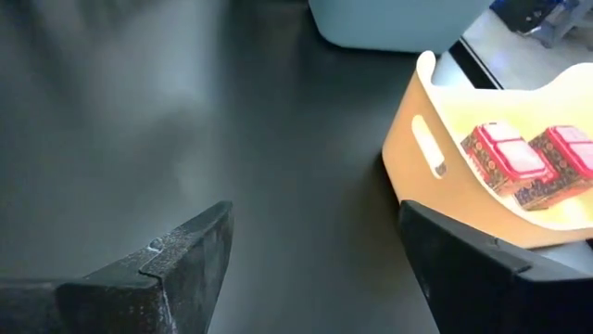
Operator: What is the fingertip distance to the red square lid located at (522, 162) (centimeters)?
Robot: Around 25.8 cm.
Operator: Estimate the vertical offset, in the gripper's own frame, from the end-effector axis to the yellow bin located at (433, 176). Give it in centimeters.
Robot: Down 4.1 cm.
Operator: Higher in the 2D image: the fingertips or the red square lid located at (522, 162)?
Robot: The red square lid located at (522, 162).
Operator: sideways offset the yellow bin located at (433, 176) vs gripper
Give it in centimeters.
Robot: Right 10.5 cm.
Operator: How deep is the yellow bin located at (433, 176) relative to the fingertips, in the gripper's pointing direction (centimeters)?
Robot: Around 13.4 cm.
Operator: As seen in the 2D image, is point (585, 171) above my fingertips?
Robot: Yes.
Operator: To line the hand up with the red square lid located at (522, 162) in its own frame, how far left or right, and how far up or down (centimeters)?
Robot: Right 19.9 cm and down 3.9 cm.
